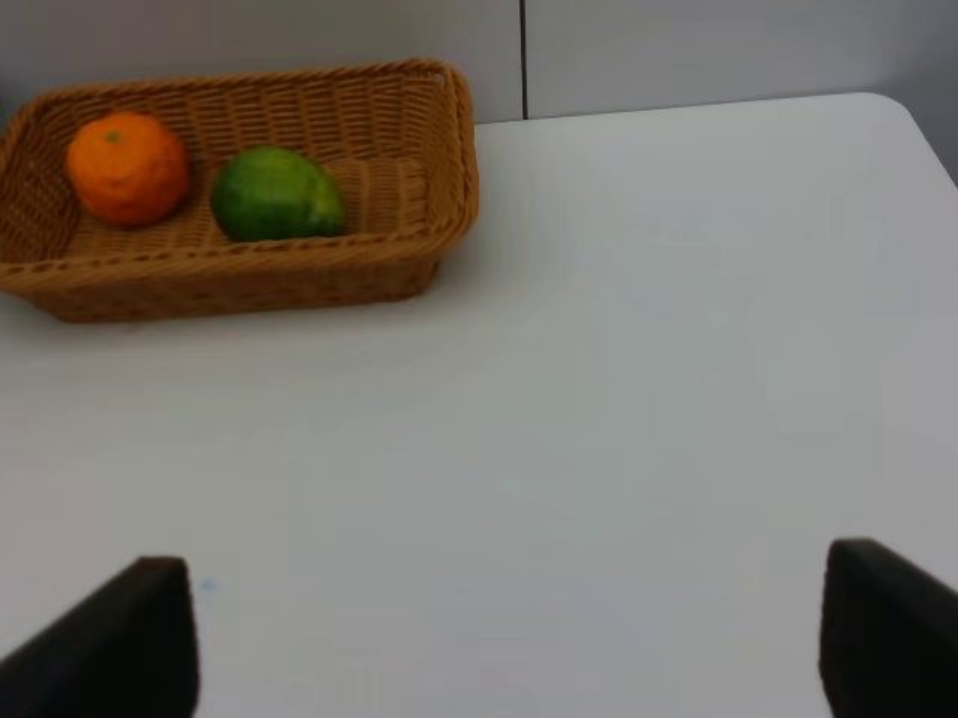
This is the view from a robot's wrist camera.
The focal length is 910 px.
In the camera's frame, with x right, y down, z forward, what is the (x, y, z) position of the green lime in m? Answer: (-0.126, -0.100, 0.547)
